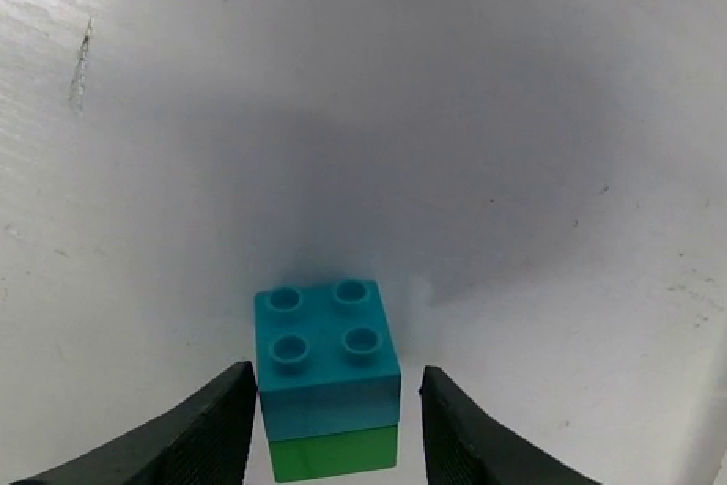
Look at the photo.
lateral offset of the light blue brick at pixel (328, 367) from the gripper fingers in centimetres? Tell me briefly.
Roughly 0.1 cm left for the light blue brick at pixel (328, 367).
